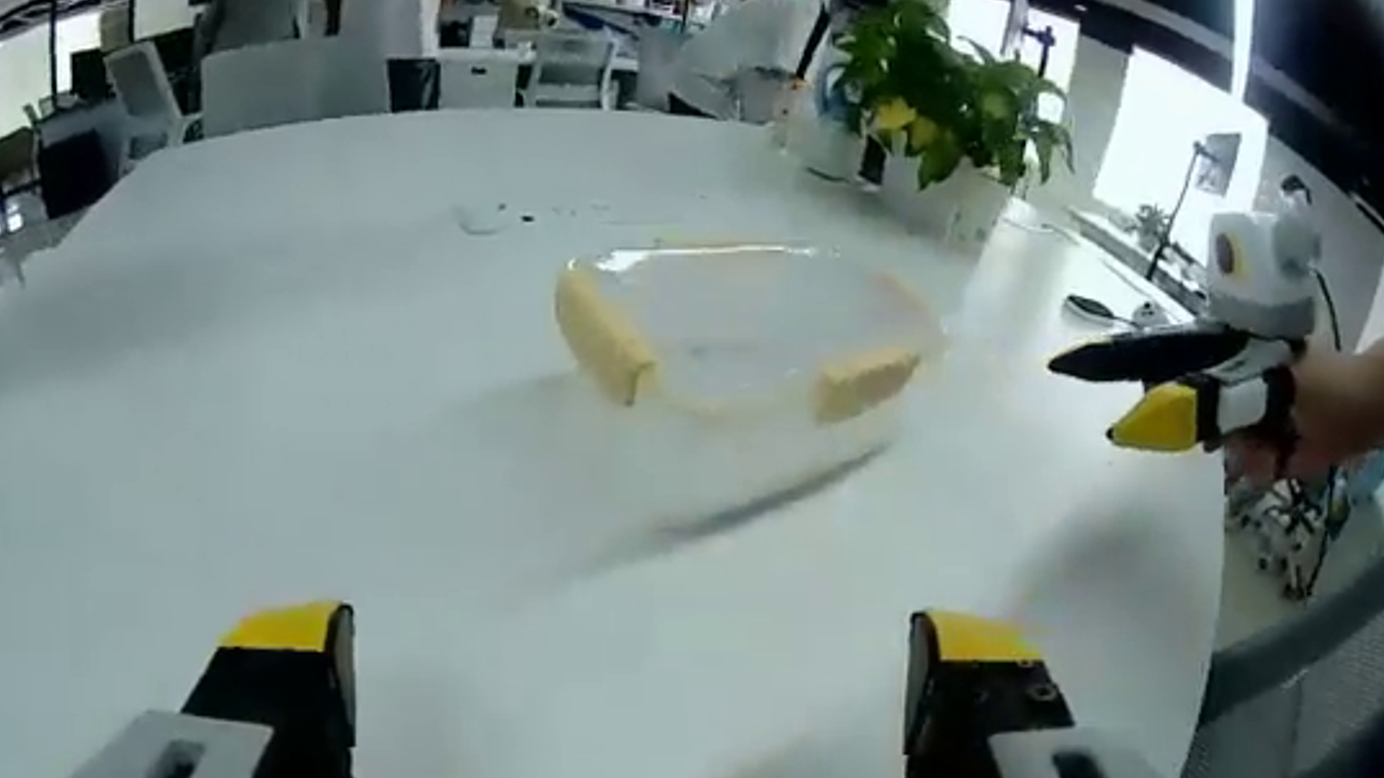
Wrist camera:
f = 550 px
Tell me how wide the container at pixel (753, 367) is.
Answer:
11.6 cm
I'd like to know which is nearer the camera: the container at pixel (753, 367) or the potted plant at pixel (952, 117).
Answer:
The container
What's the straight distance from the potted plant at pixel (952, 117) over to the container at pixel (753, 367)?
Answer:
62.6 cm
